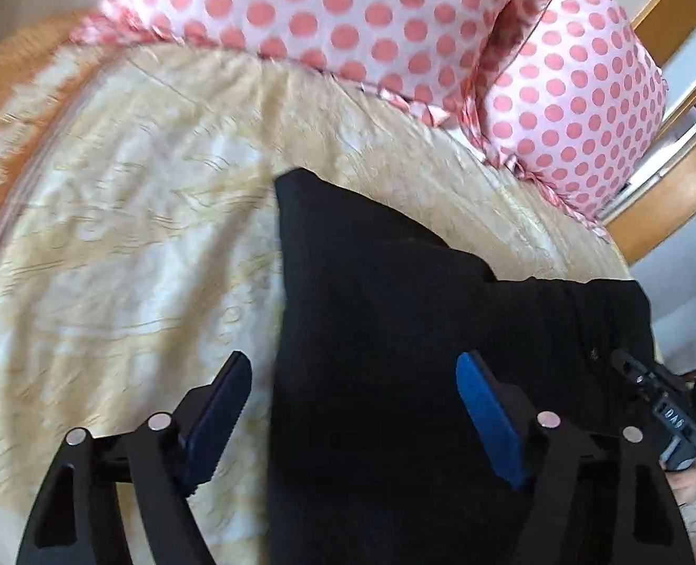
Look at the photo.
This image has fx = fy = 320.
When the cream patterned bedspread at pixel 122,245 and the spot at pixel 407,63 are compared by camera distance, the farther is the spot at pixel 407,63.
The spot at pixel 359,450 sits 12 centimetres from the camera.
Along the optical axis, the spot at pixel 517,207 is offset behind the spot at pixel 233,396 by 25 centimetres.
Measured from the camera, the spot at pixel 375,16 is 25 centimetres away.
In camera coordinates, the spot at pixel 193,79 has a depth of 20 centimetres.
Looking through the camera, the spot at pixel 197,227 is about 15 centimetres away.
